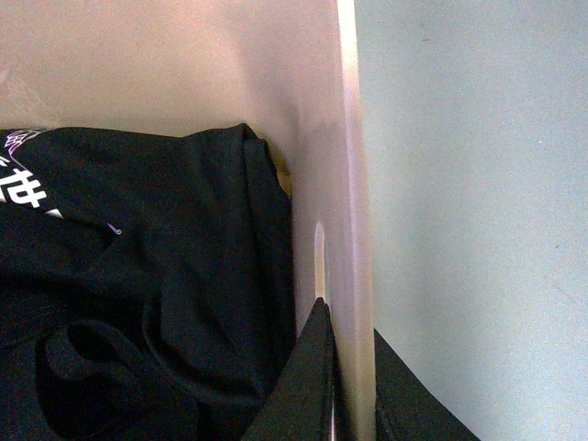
Farther one, the surface at [506, 134] or the surface at [3, 107]?
Answer: the surface at [506, 134]
Farther one, the surface at [167, 411] or the surface at [424, 207]?
Answer: the surface at [424, 207]
Farther one, the surface at [259, 305] or the surface at [440, 217]?
Answer: the surface at [440, 217]
Checking: how far is the surface at [172, 246] from my camera right now (cm)?
Answer: 22.4 cm
What's the as-the-crow-flies distance from the surface at [3, 107] to the surface at [167, 411] (cm)?
Answer: 20.9 cm
